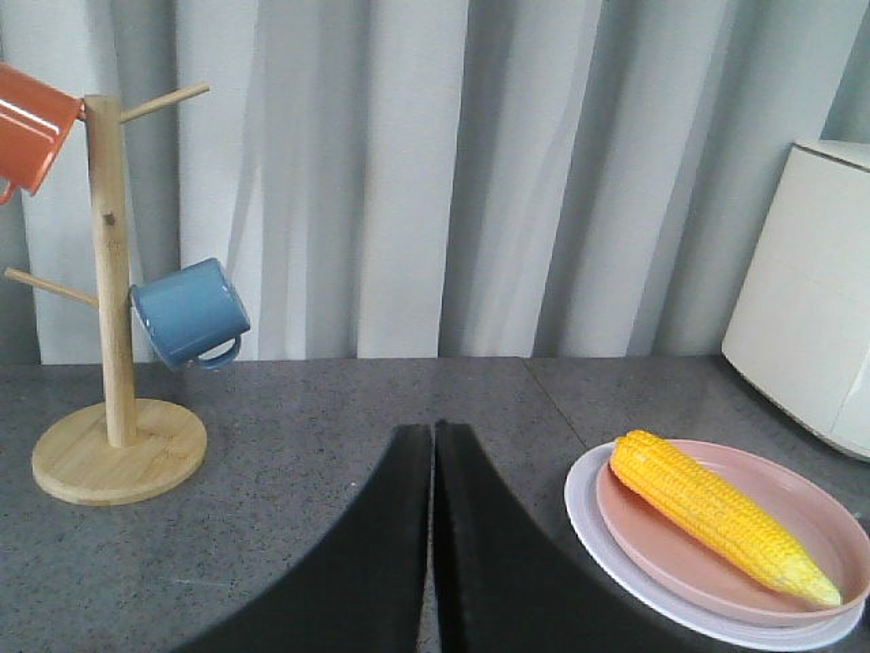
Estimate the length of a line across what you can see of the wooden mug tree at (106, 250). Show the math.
Actual size: about 29.3 cm
Edges: (105, 504), (107, 96)
Apparent size = sqrt((107 - 105)^2 + (504 - 96)^2) = 408 px
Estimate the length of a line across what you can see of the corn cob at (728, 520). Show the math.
Actual size: about 4.7 cm
Edges: (711, 547), (745, 496)
Apparent size = sqrt((745 - 711)^2 + (547 - 496)^2) = 61 px
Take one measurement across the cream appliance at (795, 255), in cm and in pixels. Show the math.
Actual size: about 30.9 cm
Edges: (795, 143), (795, 419)
Apparent size = 419 - 143 = 276 px
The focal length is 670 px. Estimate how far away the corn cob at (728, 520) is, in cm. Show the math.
Distance = focal length * actual size / apparent size = 670 * 4.7 / 61 = 51.6 cm
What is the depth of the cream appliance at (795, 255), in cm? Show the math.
Distance = focal length * actual size / apparent size = 670 * 30.9 / 276 = 75.0 cm
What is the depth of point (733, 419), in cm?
75.4
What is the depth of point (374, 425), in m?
0.646
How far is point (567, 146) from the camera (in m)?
0.699
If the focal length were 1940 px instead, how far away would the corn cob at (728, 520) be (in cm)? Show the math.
Distance = focal length * actual size / apparent size = 1940 * 4.7 / 61 = 149.5 cm
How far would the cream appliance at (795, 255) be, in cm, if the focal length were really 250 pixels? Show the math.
Distance = focal length * actual size / apparent size = 250 * 30.9 / 276 = 28.0 cm
